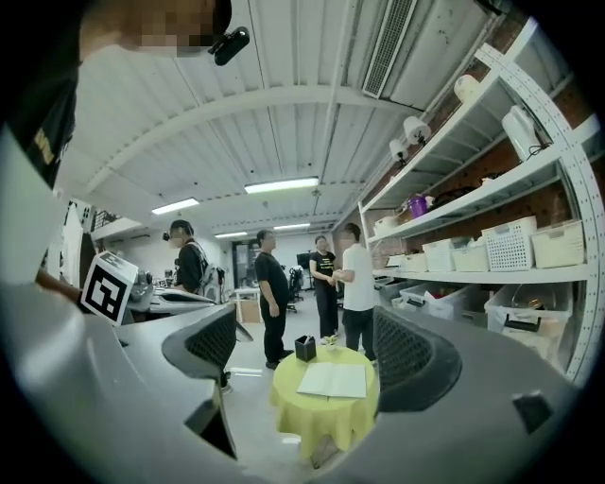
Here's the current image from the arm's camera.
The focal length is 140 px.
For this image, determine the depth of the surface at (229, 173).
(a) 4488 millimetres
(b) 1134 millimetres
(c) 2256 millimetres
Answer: (c)
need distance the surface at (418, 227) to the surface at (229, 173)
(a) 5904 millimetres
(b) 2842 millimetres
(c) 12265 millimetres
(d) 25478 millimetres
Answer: (b)
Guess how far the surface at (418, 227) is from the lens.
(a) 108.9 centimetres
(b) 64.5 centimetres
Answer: (a)
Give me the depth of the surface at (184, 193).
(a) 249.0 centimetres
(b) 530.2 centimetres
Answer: (a)
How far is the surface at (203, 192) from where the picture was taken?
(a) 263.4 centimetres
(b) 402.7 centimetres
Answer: (a)
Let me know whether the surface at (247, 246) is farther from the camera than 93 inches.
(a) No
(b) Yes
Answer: (b)
